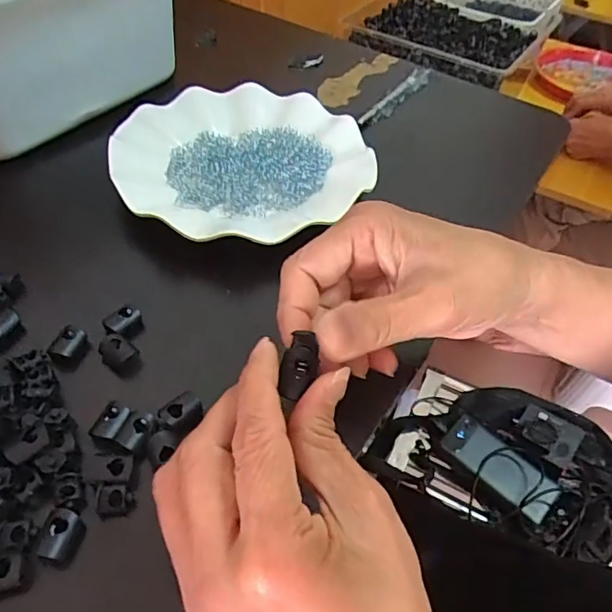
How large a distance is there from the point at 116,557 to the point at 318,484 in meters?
0.104

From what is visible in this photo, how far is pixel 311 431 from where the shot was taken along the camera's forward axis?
0.667 ft

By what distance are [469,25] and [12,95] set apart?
2.703ft

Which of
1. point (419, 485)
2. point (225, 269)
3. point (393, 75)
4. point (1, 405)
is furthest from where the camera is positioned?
point (419, 485)

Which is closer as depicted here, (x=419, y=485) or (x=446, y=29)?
(x=419, y=485)

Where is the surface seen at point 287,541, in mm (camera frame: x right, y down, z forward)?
(-5, 69, 156)

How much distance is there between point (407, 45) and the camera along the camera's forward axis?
31.69 inches

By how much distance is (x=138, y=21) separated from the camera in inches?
17.33

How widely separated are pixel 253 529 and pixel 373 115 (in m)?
0.395

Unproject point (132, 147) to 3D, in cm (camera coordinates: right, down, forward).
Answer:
(-12.5, -11.4, 38.7)

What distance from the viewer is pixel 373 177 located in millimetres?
375

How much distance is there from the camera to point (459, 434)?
28.18 inches

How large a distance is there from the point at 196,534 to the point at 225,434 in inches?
1.36

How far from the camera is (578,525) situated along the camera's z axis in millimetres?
618

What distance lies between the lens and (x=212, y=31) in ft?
1.817

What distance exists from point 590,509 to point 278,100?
0.569 m

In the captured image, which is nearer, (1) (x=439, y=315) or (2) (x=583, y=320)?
(1) (x=439, y=315)

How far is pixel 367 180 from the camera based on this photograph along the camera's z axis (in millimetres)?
374

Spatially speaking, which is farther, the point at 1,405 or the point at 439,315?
the point at 1,405

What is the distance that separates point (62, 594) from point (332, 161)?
31.4 centimetres

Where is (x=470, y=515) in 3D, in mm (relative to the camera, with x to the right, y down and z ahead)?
(210, 266, 681)

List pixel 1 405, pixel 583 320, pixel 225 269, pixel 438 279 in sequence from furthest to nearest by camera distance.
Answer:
pixel 225 269, pixel 583 320, pixel 1 405, pixel 438 279

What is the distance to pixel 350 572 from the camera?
168 millimetres
